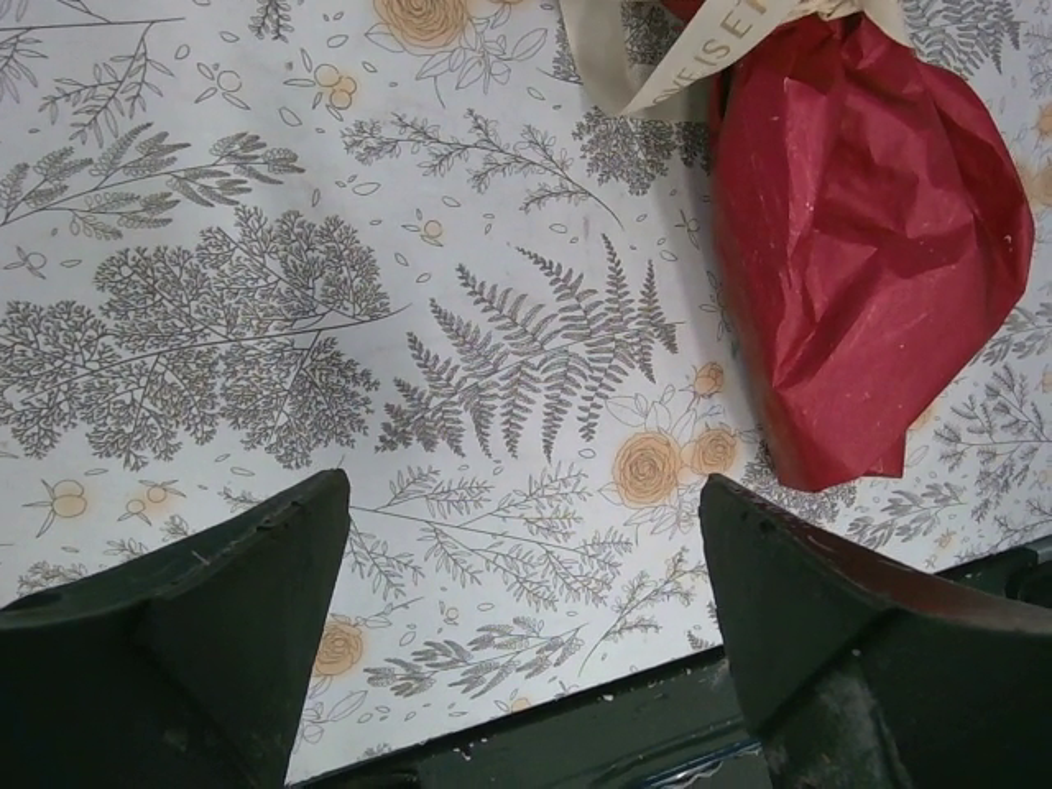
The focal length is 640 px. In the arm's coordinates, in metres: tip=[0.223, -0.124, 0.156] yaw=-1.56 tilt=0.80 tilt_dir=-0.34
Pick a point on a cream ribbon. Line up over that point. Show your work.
Cream ribbon: pixel (725, 28)
Spot straight below the gripper: (411, 404)
Offset right in the picture ≈ 0.087 m
Offset up in the picture ≈ 0.135 m
Picture right, in the arm's axes = (cos(yaw), sin(yaw)) = (cos(-1.56), sin(-1.56)) = (0.011, -1.000)
Picture up, in the arm's axes = (-sin(yaw), cos(yaw)) = (1.000, 0.011)
Move = offset right × picture right + offset up × picture up = 0.087 × (0.011, -1.000) + 0.135 × (1.000, 0.011) = (0.136, -0.086) m
New position = tip + move = (0.223, -0.124) + (0.136, -0.086) = (0.359, -0.210) m
Distance to move = √(0.136² + (-0.086)²) = 0.161 m
Lined up before the move (within 0.02 m)? 0.161 ≥ 0.02, so no
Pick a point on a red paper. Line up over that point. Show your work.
Red paper: pixel (875, 221)
Spot straight below the gripper: (411, 404)
Offset right in the picture ≈ 0.178 m
Offset up in the picture ≈ 0.082 m
Picture right, in the arm's axes = (cos(yaw), sin(yaw)) = (cos(-1.56), sin(-1.56)) = (0.011, -1.000)
Picture up, in the arm's axes = (-sin(yaw), cos(yaw)) = (1.000, 0.011)
Move = offset right × picture right + offset up × picture up = 0.178 × (0.011, -1.000) + 0.082 × (1.000, 0.011) = (0.084, -0.177) m
New position = tip + move = (0.223, -0.124) + (0.084, -0.177) = (0.307, -0.301) m
Distance to move = √(0.084² + (-0.177)²) = 0.196 m
Lined up before the move (within 0.02 m)? 0.196 ≥ 0.02, so no
